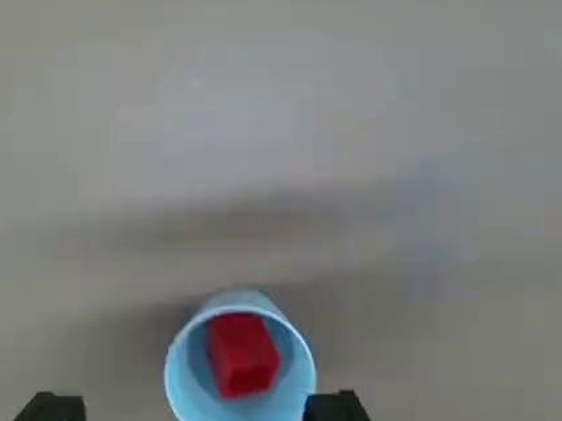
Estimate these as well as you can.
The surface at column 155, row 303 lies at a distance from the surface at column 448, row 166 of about 208 mm.
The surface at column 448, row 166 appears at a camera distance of 340 mm.
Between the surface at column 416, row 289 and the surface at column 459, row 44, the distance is 156 mm.
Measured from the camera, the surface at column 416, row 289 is 344 mm away.
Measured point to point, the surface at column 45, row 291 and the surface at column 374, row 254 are 217 mm apart.
